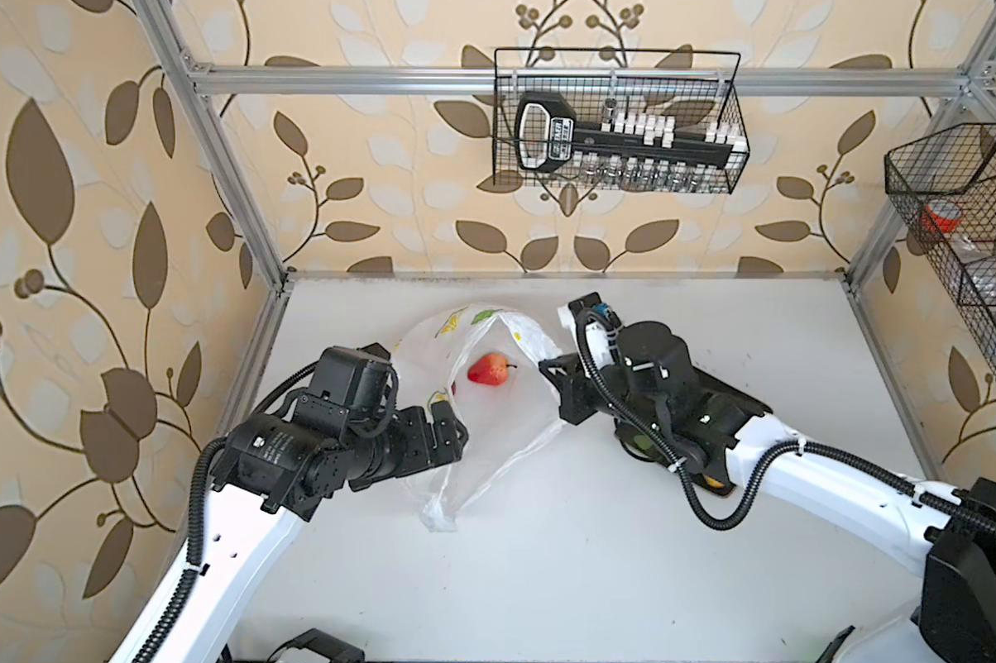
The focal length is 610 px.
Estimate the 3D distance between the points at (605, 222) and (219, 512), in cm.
88.1
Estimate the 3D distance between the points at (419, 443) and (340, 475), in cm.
12.6
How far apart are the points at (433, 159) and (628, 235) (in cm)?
40.1
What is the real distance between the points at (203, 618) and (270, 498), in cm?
8.6
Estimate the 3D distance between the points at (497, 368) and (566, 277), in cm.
31.6
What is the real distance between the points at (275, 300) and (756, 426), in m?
1.028
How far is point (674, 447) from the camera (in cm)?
60.0
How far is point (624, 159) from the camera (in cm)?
88.4
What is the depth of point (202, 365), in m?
1.014
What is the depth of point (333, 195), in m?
1.126
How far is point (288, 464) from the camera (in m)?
0.462
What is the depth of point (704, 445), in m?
0.582
